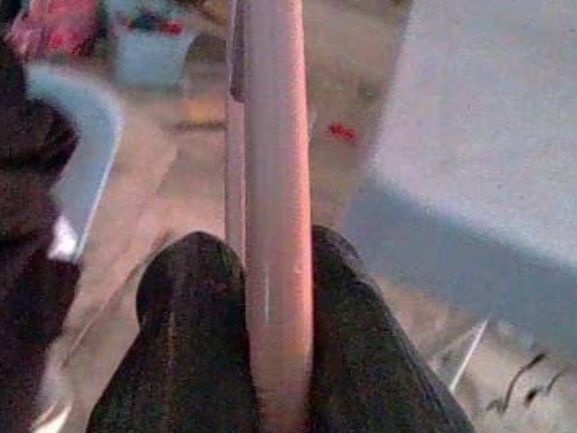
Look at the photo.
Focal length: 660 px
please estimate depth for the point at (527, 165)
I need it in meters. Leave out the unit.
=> 0.330
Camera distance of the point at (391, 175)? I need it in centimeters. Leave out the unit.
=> 29.0
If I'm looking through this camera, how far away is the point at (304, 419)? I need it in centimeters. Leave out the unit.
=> 6.6
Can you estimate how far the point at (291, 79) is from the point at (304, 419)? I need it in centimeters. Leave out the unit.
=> 4.1
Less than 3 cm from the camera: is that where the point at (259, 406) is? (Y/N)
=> N
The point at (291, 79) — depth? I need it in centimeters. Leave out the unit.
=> 8.2
